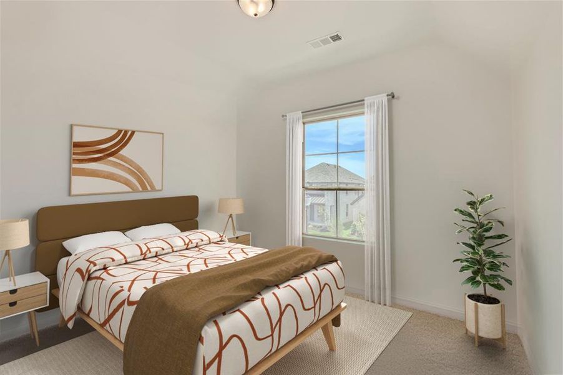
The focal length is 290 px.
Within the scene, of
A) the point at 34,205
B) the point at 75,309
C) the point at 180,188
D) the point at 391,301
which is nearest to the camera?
the point at 75,309

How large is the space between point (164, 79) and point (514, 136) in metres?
3.84

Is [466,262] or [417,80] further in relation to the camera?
[417,80]

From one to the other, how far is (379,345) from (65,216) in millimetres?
3091

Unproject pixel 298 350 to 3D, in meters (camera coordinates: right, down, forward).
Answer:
(0.14, 1.31, 2.34)

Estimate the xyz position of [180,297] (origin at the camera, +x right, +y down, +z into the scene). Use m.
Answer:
(-0.57, 0.62, 1.66)

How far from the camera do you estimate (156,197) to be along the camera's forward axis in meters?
3.63

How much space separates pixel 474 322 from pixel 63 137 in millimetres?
4091

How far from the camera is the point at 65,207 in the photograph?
9.24ft

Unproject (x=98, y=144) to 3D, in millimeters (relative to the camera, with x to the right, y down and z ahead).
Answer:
(-1940, -454, 3090)

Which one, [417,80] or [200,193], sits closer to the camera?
[417,80]

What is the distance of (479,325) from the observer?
7.74ft

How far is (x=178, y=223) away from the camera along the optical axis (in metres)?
3.77

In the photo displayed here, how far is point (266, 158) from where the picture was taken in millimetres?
4395

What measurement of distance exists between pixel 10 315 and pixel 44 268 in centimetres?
57

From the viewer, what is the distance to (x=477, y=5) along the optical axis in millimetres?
2027

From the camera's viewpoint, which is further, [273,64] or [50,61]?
[273,64]

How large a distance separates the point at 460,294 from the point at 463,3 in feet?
8.39

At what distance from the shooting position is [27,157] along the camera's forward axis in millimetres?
2641

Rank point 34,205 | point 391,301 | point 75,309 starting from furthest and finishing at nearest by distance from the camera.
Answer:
1. point 391,301
2. point 34,205
3. point 75,309

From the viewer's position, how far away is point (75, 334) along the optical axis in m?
2.60

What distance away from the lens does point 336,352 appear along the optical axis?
2314mm

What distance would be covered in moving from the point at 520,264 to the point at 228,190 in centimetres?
365
